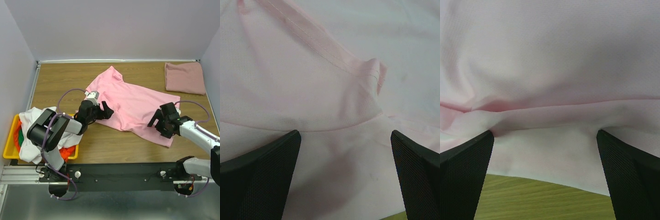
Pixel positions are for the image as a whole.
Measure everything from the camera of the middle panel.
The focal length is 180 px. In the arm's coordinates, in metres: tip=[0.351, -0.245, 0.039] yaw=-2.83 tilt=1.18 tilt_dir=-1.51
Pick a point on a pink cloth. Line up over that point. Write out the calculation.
Pink cloth: at (341, 91)
Spot straight below the gripper: (333, 136)
Error right in the image ≈ 0.006 m
Error up in the image ≈ 0.044 m
Image right, in the arm's axes = (cos(yaw), sin(yaw)) = (cos(-2.83), sin(-2.83)) = (-0.952, -0.307)
Image up, in the arm's axes = (-sin(yaw), cos(yaw)) = (0.307, -0.952)
Move = error right · image right + error up · image up = 0.006 · (-0.952, -0.307) + 0.044 · (0.307, -0.952) = (0.008, -0.044) m
Goal = tip + move = (0.351, -0.245) + (0.008, -0.044) = (0.359, -0.289) m
Distance to move = √(0.008² + (-0.044)²) = 0.045 m
Lined up before moving (within 0.02 m)? 0.045 ≥ 0.02, so no
